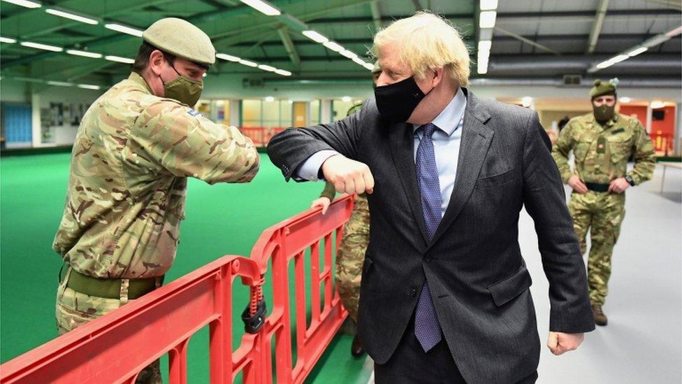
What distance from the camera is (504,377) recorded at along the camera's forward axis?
155 centimetres

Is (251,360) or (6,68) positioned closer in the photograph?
(251,360)

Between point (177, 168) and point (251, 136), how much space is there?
89.6 feet

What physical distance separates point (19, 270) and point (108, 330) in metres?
4.83

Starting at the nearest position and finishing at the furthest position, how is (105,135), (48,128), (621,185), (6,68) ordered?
(105,135), (621,185), (6,68), (48,128)

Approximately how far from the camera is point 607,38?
2058cm

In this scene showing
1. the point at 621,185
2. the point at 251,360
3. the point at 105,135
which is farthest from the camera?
the point at 621,185

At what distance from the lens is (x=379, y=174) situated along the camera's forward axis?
159cm

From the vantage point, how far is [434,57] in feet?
4.57

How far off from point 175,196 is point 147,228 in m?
0.19

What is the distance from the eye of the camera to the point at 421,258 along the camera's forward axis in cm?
154

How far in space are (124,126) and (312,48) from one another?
24060 mm

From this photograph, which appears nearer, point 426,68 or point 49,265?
point 426,68

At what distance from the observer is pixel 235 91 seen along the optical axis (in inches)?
1095

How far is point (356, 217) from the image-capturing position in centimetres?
361

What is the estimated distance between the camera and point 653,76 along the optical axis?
21812mm

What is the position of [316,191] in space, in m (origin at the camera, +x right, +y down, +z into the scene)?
(-0.57, -0.02, 12.21)

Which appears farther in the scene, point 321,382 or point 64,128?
point 64,128

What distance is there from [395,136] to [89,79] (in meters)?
30.5

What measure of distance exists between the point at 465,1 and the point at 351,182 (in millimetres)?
18380

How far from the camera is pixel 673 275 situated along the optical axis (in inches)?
216

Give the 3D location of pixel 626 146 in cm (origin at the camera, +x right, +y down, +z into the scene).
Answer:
(230, -37, 431)

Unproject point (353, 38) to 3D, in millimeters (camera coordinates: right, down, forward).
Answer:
(539, -6406, 22312)
